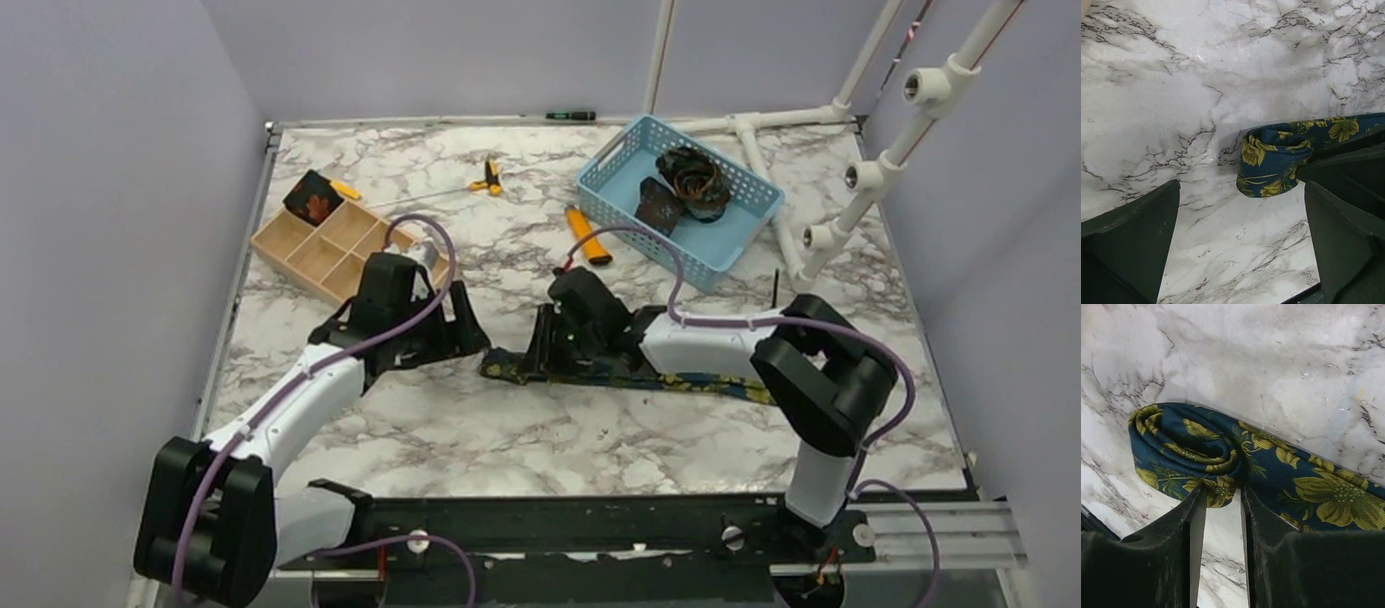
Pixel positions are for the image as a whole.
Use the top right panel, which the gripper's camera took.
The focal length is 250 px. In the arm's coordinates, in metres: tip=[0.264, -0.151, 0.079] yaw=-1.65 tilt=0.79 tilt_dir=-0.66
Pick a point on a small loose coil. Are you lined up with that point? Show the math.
Small loose coil: at (1270, 161)
Where the gripper would land if lowered straight down: (1206, 161)
Offset right in the image ≈ 0.036 m
Offset up in the image ≈ 0.005 m
Image right, in the arm's axes = (cos(yaw), sin(yaw)) = (cos(-1.65), sin(-1.65)) = (-0.079, -0.997)
Image up, in the arm's axes = (-sin(yaw), cos(yaw)) = (0.997, -0.079)
Move = offset right * image right + offset up * image up = 0.036 * (-0.079, -0.997) + 0.005 * (0.997, -0.079) = (0.002, -0.036) m
Goal = tip + move = (0.264, -0.151) + (0.002, -0.036) = (0.266, -0.187) m
Distance to move = sqrt(0.002^2 + (-0.036)^2) = 0.036 m
Lined up (within 0.02 m)? 0.036 >= 0.02, so no
